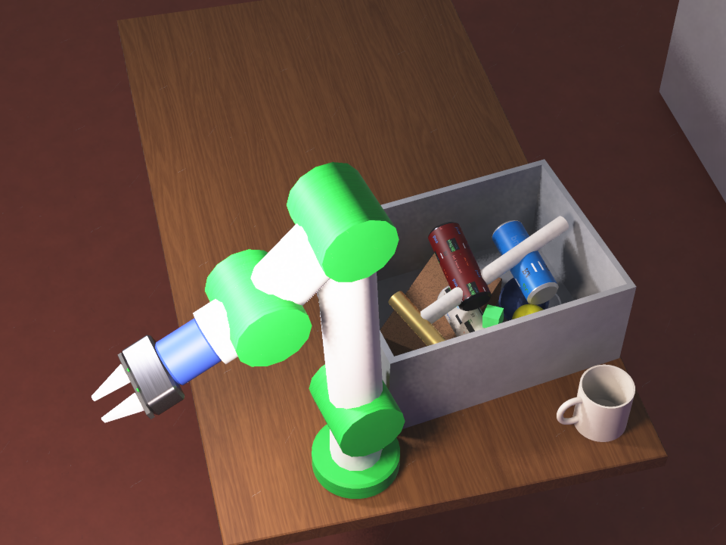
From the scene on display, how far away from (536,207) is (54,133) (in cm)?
172.4

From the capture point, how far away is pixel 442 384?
2.039 meters

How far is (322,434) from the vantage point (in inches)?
79.97

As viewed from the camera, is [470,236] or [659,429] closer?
[470,236]

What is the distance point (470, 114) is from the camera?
257.0 centimetres

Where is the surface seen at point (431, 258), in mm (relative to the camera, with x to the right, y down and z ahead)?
(112, -23, 2247)

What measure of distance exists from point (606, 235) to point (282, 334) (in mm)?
1847

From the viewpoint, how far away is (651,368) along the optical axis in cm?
309.3

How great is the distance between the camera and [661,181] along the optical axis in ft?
11.496

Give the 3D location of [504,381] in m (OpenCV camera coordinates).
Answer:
(0.216, 0.166, 2.097)

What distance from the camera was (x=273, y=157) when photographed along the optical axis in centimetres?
248.6

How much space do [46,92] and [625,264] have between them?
161.3 centimetres

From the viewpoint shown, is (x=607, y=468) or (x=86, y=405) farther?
(x=86, y=405)

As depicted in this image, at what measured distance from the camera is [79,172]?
3.503 m

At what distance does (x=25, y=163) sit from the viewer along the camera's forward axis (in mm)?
3522

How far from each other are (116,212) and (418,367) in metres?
1.610

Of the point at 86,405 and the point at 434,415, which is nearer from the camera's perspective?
the point at 434,415
